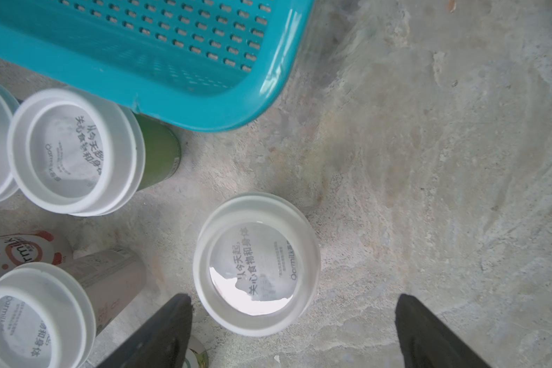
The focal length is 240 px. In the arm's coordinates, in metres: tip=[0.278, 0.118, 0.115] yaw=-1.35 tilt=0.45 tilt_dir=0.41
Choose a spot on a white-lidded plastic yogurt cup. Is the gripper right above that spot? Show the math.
White-lidded plastic yogurt cup: pixel (258, 263)
Going straight down, the gripper lands at: (302, 255)
Error right in the image ≈ -0.028 m
Error up in the image ≈ -0.005 m
Image right, in the arm's axes = (cos(yaw), sin(yaw)) = (cos(-1.35), sin(-1.35)) = (0.219, -0.976)
Image up, in the arm's axes = (-sin(yaw), cos(yaw)) = (0.976, 0.219)
Move = error right × image right + error up × image up = -0.028 × (0.219, -0.976) + (-0.005) × (0.976, 0.219) = (-0.011, 0.026) m
Goal = tip + move = (0.278, 0.118) + (-0.011, 0.026) = (0.267, 0.144) m
Distance to move = √((-0.011)² + 0.026²) = 0.028 m
Lined up (within 0.02 m)? 0.028 ≥ 0.02, so no
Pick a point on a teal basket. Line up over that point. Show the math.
Teal basket: pixel (171, 30)
Going straight down, the gripper lands at: (302, 255)
Error right in the image ≈ -0.113 m
Error up in the image ≈ 0.155 m
Image right, in the arm's axes = (cos(yaw), sin(yaw)) = (cos(-1.35), sin(-1.35)) = (0.219, -0.976)
Image up, in the arm's axes = (-sin(yaw), cos(yaw)) = (0.976, 0.219)
Move = error right × image right + error up × image up = -0.113 × (0.219, -0.976) + 0.155 × (0.976, 0.219) = (0.127, 0.144) m
Goal = tip + move = (0.278, 0.118) + (0.127, 0.144) = (0.405, 0.262) m
Distance to move = √(0.127² + 0.144²) = 0.192 m
Lined up already (within 0.02 m)? 0.192 ≥ 0.02, so no
